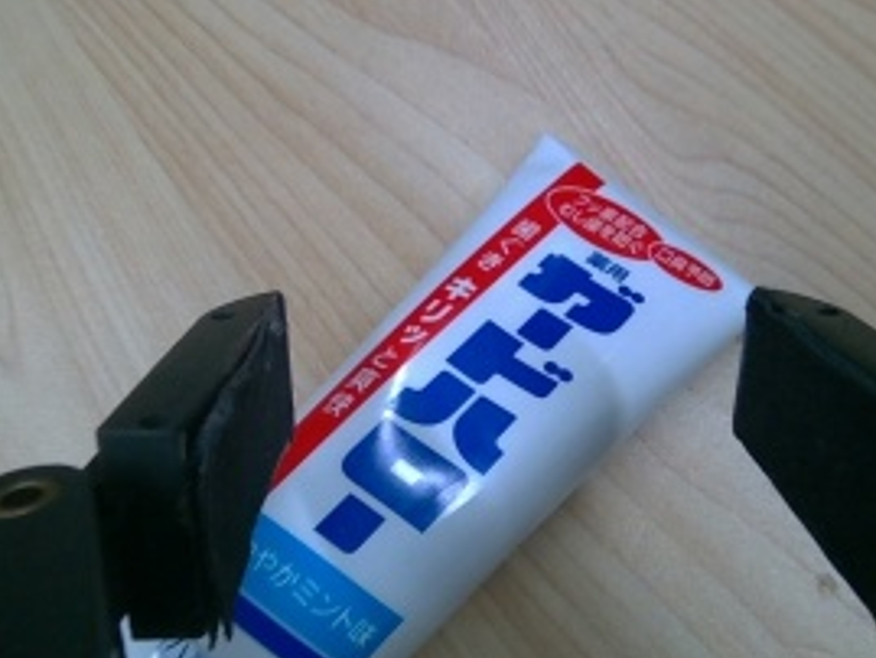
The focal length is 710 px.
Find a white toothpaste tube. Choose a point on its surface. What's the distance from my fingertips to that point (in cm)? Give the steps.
Where the fingertips would meet: pixel (510, 324), depth ~ 11.2 cm
White toothpaste tube: pixel (574, 311), depth ~ 13.2 cm
Forward = object depth - fingertip depth = 13.2 - 11.2 = 2.0 cm
Right of the fingertips ~ 1.4 cm
Down from the fingertips ~ -0.1 cm
Distance = sqrt(forward**2 + right**2 + down**2) = sqrt(2.0**2 + 1.4**2 + (-0.1)**2) = 2.4 cm
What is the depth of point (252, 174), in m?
0.168
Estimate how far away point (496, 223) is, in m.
0.143
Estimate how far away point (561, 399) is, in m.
0.125
